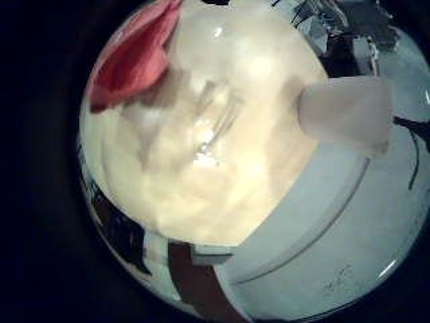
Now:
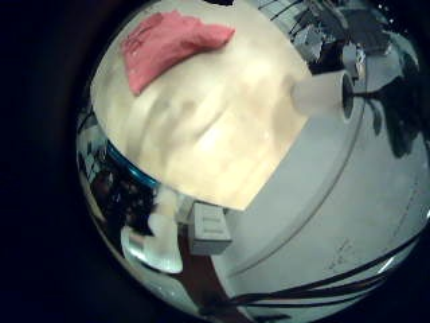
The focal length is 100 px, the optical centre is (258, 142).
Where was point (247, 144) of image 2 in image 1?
[230, 195]
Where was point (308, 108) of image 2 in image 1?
[326, 137]
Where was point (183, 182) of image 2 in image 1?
[164, 229]
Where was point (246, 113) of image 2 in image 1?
[220, 156]
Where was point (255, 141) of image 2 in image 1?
[242, 190]
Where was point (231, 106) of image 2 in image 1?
[193, 150]
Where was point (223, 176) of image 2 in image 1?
[206, 227]
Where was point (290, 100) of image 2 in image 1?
[297, 119]
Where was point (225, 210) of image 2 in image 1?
hidden
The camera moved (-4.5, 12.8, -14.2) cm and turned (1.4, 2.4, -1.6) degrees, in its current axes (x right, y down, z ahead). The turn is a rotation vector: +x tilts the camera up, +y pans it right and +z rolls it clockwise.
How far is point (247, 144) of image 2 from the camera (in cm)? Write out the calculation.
Match in image 1: (230, 195)
Lens distortion: too large to triangulate
Estimated depth ≈ 36.4 cm
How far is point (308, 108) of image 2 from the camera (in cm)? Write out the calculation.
Match in image 1: (326, 137)
Lens distortion: too large to triangulate
Estimated depth ≈ 35.0 cm
